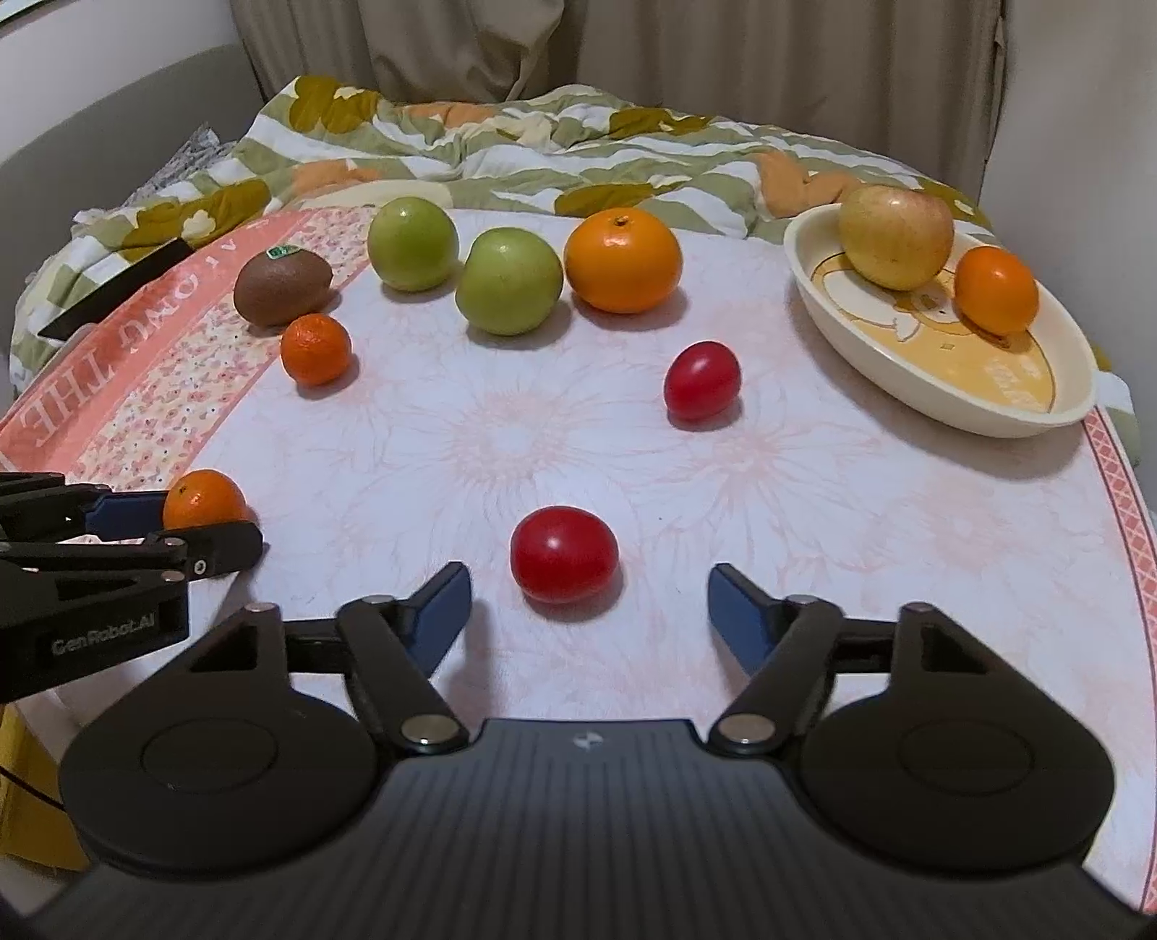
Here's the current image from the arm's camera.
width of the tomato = 33 millimeters.
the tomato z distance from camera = 156 millimeters.
